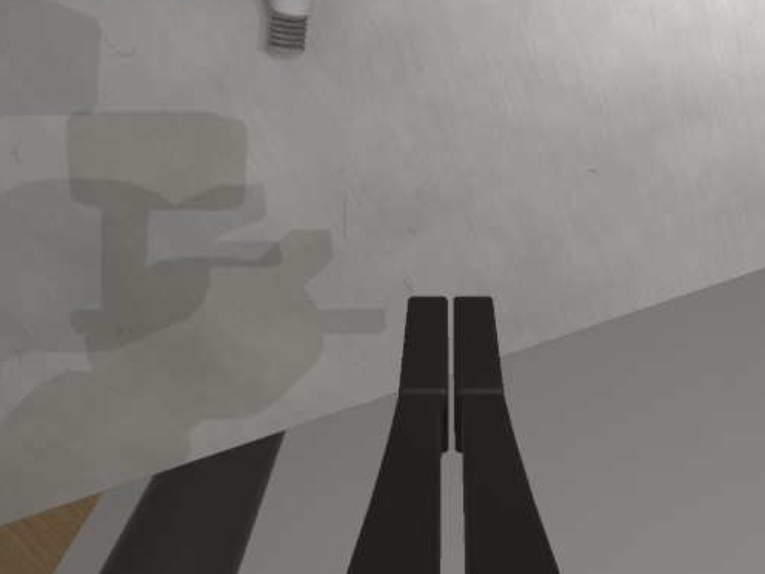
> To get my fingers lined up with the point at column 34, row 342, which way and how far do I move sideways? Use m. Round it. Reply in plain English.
That's 0.18m to the left.
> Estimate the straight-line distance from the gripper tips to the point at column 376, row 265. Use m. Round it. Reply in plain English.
The gap is 0.14m.
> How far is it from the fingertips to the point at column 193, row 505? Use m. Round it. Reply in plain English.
About 0.42m straight-line.
